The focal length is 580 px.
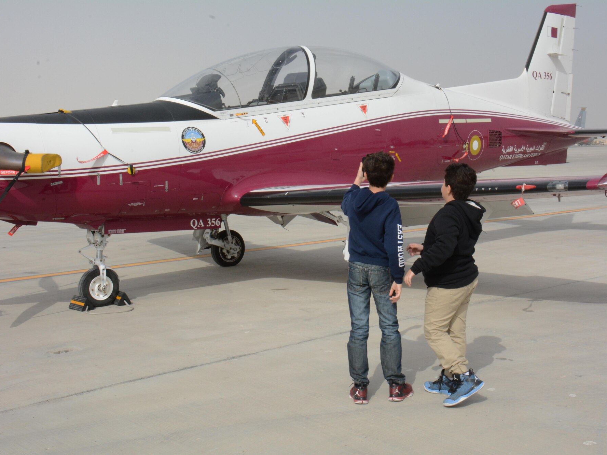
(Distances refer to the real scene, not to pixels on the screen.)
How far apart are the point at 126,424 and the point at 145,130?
3.78 meters

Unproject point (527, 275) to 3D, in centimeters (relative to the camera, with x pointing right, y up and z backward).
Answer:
(304, -66, -784)

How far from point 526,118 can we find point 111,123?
24.2 ft

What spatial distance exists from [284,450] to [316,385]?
950 mm

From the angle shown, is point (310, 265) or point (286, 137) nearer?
point (286, 137)

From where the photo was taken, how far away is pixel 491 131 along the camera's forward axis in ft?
31.8

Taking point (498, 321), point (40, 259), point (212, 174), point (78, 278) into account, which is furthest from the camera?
point (40, 259)

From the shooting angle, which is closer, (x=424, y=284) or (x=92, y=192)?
(x=92, y=192)

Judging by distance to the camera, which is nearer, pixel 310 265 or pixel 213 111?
pixel 213 111

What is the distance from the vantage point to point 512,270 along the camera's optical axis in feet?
27.0

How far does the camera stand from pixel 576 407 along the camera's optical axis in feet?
11.9

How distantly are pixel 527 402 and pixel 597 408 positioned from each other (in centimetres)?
41

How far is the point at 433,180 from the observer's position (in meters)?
9.08

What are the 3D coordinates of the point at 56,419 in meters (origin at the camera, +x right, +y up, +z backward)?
(-1.54, -1.20, -3.69)

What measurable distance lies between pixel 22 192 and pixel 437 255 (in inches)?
173

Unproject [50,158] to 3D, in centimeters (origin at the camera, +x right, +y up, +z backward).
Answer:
(-247, 67, -577)

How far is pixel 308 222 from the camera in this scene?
47.8 ft

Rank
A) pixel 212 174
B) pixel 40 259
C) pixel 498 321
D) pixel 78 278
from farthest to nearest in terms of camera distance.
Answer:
pixel 40 259 → pixel 78 278 → pixel 212 174 → pixel 498 321

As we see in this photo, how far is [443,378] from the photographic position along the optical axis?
3.93 meters

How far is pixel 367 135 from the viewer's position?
7.98 metres

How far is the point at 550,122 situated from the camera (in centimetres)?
1080

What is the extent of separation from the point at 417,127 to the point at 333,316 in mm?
3727

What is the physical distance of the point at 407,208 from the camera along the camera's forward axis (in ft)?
25.1
